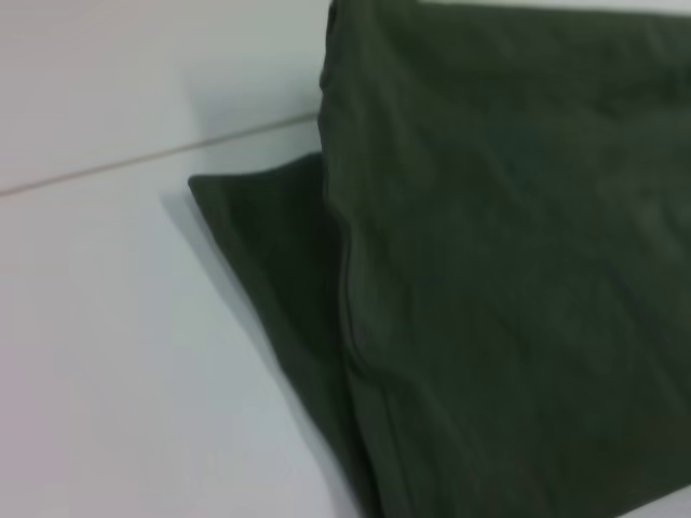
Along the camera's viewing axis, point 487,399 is 24.6 cm out.
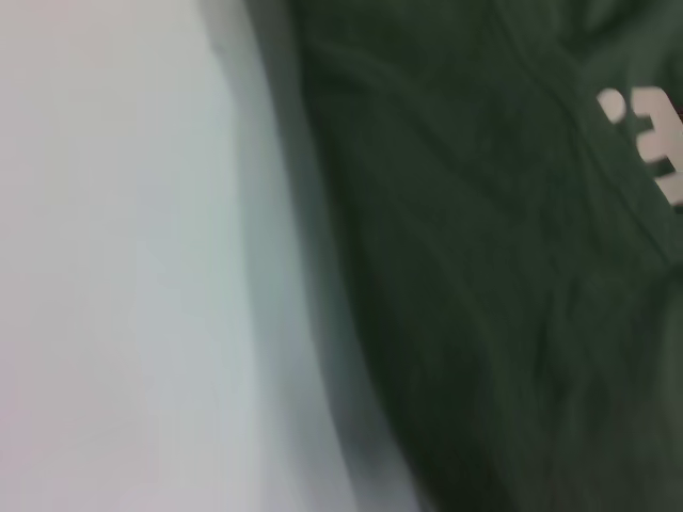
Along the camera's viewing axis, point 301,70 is 22.5 cm out.
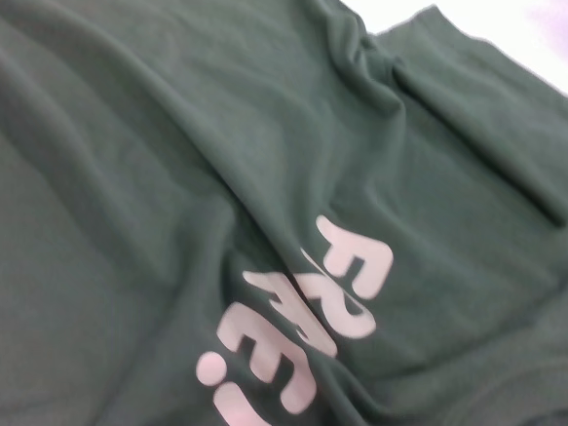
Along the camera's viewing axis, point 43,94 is 34.5 cm out.
